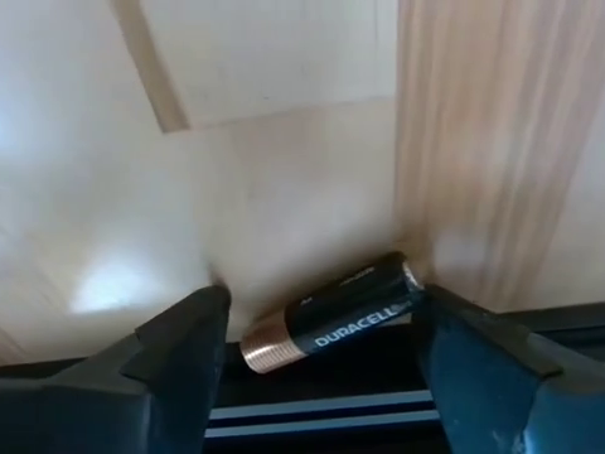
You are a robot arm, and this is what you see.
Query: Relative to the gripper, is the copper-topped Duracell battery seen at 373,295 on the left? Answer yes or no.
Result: no
